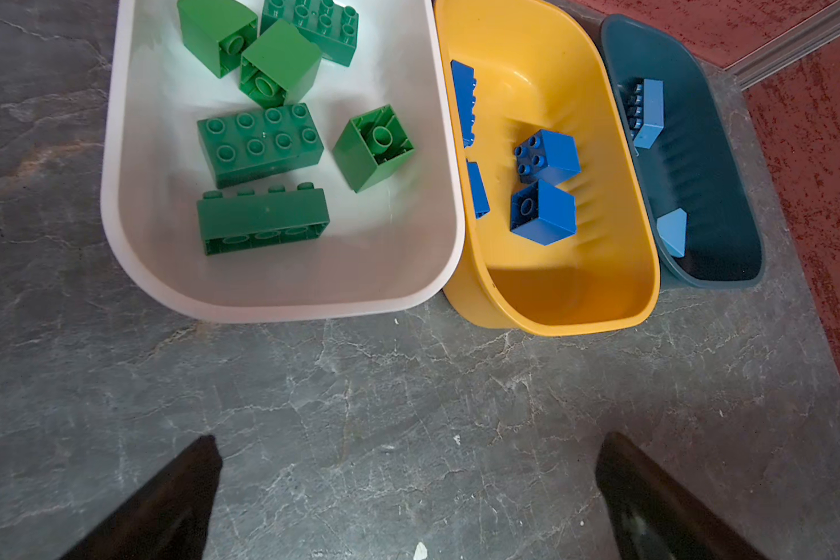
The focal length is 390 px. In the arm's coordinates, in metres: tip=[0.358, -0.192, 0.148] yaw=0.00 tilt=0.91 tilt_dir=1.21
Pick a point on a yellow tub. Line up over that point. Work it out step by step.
Yellow tub: pixel (576, 299)
Where the gripper would land: (298, 424)
Error right in the image ~ 0.211 m
Error up in the image ~ 0.081 m
Image right, in the arm's axes = (cos(yaw), sin(yaw)) = (cos(0.00), sin(0.00)) = (1.000, 0.000)
Image up, in the arm's axes = (-sin(yaw), cos(yaw)) = (0.000, 1.000)
Move = error right * image right + error up * image up = 0.211 * (1.000, 0.000) + 0.081 * (0.000, 1.000) = (0.211, 0.081) m
New position = tip + move = (0.358, -0.192) + (0.211, 0.081) = (0.569, -0.111) m
Distance to move = sqrt(0.211**2 + 0.081**2) = 0.226 m
Lined up to begin with (within 0.02 m)? 0.226 >= 0.02, so no
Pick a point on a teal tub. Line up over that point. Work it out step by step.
Teal tub: pixel (713, 164)
Where the gripper would land: (298, 424)
Error right in the image ~ 0.384 m
Error up in the image ~ 0.218 m
Image right, in the arm's axes = (cos(yaw), sin(yaw)) = (cos(0.00), sin(0.00)) = (1.000, 0.000)
Image up, in the arm's axes = (-sin(yaw), cos(yaw)) = (0.000, 1.000)
Move = error right * image right + error up * image up = 0.384 * (1.000, 0.000) + 0.218 * (0.000, 1.000) = (0.384, 0.218) m
New position = tip + move = (0.358, -0.192) + (0.384, 0.218) = (0.742, 0.026) m
Distance to move = sqrt(0.384**2 + 0.218**2) = 0.442 m
Lined up to begin with (within 0.02 m)? 0.442 >= 0.02, so no
